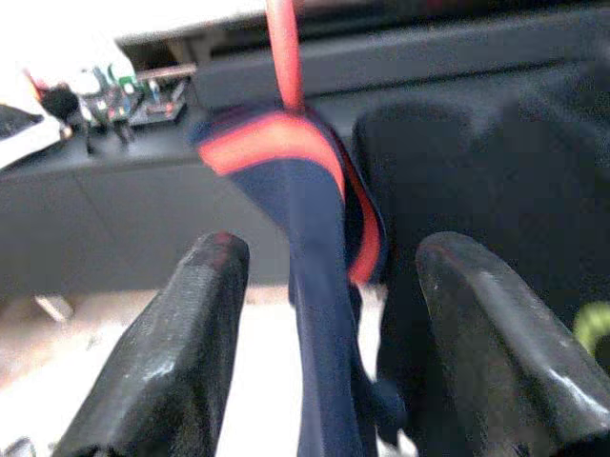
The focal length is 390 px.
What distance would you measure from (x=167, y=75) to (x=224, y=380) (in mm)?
884

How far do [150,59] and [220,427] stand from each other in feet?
3.088

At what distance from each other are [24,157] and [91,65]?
28.0cm

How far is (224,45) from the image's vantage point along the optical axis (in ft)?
2.563

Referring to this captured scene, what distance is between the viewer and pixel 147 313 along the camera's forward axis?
0.060m

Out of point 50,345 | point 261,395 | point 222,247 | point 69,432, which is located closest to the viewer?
point 69,432

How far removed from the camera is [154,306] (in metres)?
0.061

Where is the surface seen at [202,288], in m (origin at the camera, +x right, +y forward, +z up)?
(-0.017, 0.061, -0.010)

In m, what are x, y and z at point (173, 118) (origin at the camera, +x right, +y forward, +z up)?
(-0.256, 0.718, 0.206)

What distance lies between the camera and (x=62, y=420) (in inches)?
33.42

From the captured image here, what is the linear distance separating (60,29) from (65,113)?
21.7cm

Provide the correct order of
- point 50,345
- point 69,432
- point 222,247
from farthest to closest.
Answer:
point 50,345 → point 222,247 → point 69,432

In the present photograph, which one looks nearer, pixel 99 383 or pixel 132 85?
pixel 99 383

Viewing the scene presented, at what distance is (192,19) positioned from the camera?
76.6 cm

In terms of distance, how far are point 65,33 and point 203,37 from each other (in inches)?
14.09

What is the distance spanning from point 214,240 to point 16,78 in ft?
3.353

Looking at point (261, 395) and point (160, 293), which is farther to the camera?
point (261, 395)

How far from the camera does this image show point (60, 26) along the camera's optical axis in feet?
2.828

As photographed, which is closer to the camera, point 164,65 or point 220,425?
point 220,425

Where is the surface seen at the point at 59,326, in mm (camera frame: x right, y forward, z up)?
(-701, 1065, -275)

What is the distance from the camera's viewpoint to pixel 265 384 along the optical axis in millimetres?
840

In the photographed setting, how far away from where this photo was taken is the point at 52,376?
0.935m

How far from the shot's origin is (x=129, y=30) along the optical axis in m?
0.842
